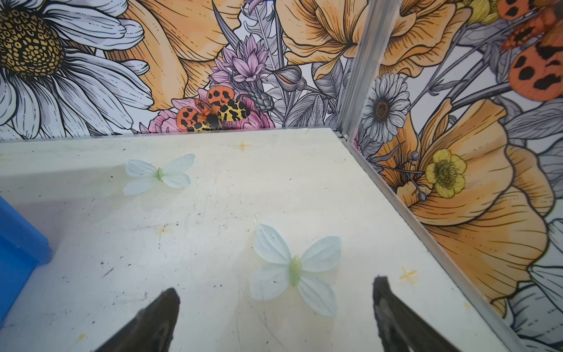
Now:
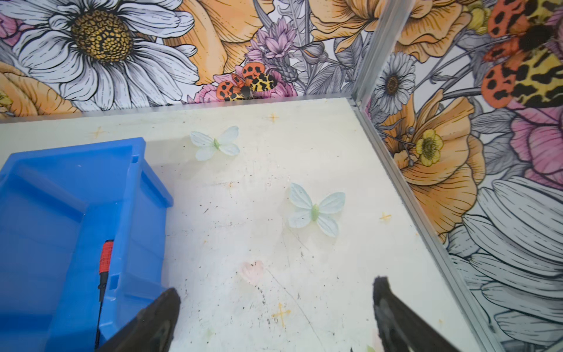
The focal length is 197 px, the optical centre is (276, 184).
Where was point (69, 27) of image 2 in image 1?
out of view
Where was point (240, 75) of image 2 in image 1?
[205, 100]
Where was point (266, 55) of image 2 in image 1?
[235, 77]
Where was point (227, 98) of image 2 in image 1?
[190, 127]
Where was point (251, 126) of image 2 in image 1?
[212, 154]
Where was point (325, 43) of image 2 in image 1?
[302, 68]
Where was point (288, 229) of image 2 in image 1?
[248, 304]
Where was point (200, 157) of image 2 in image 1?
[130, 190]
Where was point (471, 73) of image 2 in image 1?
[487, 69]
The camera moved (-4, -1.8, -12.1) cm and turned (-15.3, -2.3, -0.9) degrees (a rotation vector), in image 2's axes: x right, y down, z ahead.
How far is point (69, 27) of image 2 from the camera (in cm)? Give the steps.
Match in image 1: out of view, so can't triangulate
Depth: about 34.8 cm
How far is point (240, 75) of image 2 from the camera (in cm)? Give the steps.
Match in image 1: (205, 100)
Lens distortion: small, but non-square pixels can throw off triangulation
Depth: about 46.9 cm
